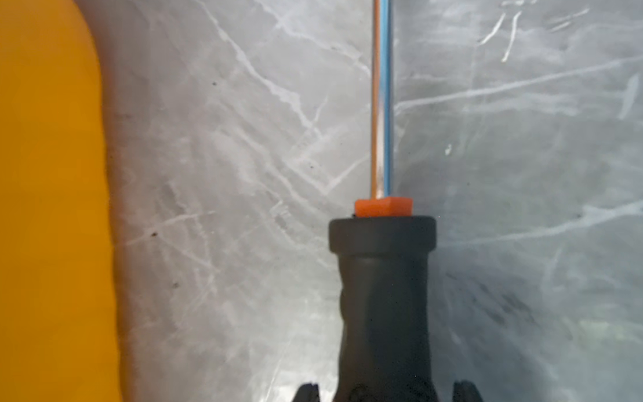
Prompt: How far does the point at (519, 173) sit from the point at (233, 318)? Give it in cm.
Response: 9.4 cm

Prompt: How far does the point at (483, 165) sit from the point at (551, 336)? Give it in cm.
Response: 4.7 cm

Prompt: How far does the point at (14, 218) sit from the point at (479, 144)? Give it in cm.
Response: 11.4 cm

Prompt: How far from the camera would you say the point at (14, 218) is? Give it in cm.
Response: 10.6 cm

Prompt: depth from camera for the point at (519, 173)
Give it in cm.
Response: 9.9 cm

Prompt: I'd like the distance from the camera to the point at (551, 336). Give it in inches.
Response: 3.8 in

